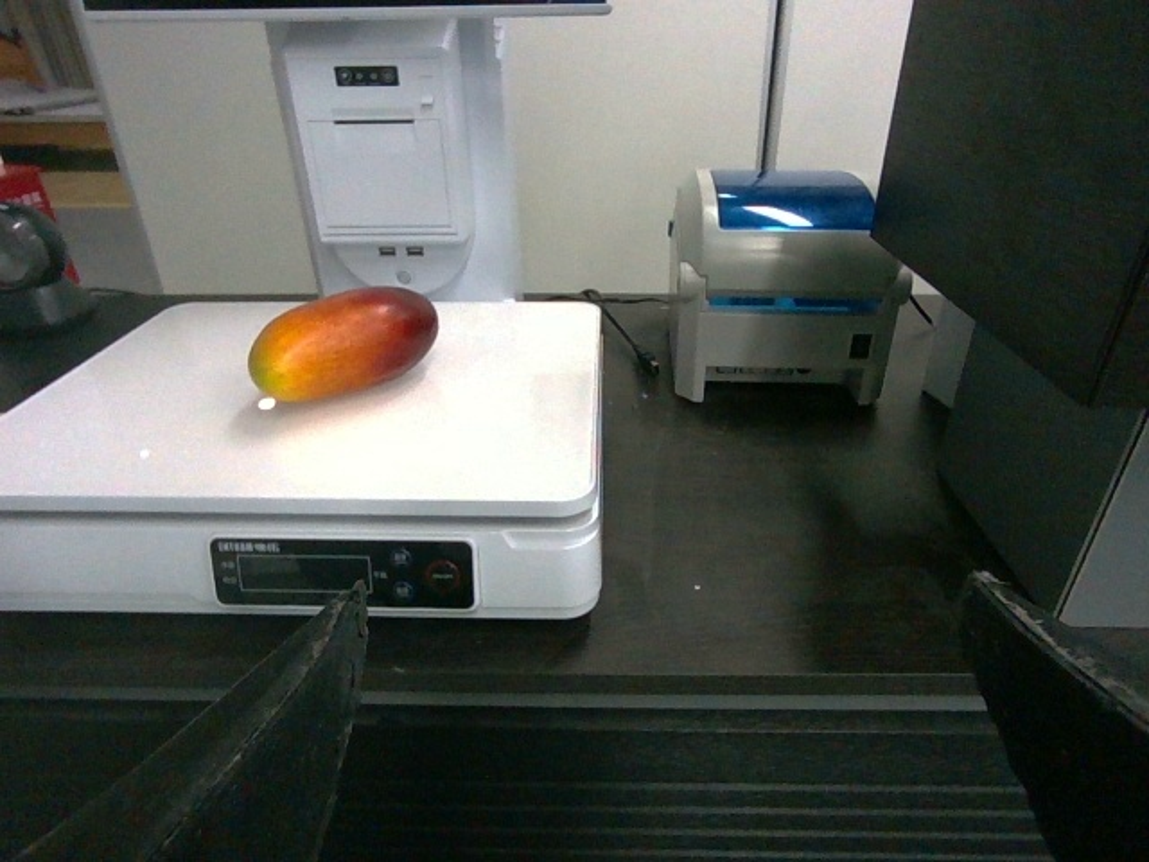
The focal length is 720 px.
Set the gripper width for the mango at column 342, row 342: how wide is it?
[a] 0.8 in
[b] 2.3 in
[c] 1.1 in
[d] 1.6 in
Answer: b
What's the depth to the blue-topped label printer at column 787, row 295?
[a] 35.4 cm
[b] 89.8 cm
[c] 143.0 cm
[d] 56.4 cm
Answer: d
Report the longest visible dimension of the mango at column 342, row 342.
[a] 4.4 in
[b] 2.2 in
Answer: a
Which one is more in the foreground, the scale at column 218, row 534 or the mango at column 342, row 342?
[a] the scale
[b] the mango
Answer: a
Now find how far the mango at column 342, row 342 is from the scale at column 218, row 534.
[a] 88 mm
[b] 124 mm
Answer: b
